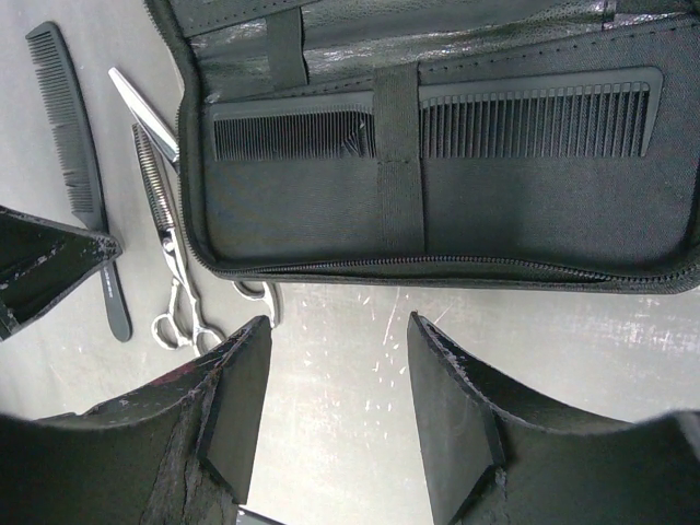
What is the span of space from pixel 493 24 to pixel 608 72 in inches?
1.70

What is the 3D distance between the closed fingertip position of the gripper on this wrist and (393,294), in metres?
0.068

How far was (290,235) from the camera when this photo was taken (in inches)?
8.14

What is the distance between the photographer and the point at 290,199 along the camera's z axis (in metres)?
0.203

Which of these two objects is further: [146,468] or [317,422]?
[317,422]

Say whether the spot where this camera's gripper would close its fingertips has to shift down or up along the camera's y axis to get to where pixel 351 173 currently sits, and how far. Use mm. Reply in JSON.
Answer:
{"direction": "up", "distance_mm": 61}

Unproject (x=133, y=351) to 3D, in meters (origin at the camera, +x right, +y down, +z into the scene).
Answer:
(-0.157, 0.062, 0.309)

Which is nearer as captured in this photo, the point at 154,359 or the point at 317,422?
the point at 317,422

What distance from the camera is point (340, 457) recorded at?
25.7 cm

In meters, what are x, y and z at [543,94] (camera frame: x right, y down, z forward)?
(0.069, -0.062, 0.152)

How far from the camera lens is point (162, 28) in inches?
7.95

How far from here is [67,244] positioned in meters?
0.243

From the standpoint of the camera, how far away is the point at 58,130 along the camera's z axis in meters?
0.274

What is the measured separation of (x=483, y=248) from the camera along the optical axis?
0.173 metres

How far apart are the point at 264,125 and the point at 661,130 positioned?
156 mm

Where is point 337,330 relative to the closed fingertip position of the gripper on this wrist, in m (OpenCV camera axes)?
(-0.003, 0.015, 0.082)

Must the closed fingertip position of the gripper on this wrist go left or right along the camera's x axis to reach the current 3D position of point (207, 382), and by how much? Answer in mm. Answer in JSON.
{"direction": "left", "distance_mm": 25}

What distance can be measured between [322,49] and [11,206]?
28.3cm

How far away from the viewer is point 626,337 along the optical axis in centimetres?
17.4

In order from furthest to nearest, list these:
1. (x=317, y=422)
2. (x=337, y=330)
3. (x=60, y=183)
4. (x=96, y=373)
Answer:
1. (x=96, y=373)
2. (x=60, y=183)
3. (x=317, y=422)
4. (x=337, y=330)

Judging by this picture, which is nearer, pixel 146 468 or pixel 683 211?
pixel 146 468

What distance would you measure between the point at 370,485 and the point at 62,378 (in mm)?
278

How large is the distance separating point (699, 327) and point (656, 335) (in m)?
0.014

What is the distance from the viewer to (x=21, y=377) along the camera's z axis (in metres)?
0.387

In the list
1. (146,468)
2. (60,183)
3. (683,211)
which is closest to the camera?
(146,468)

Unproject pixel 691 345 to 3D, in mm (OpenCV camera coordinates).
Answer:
(134, 31, 165)

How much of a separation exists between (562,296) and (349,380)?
11.8cm
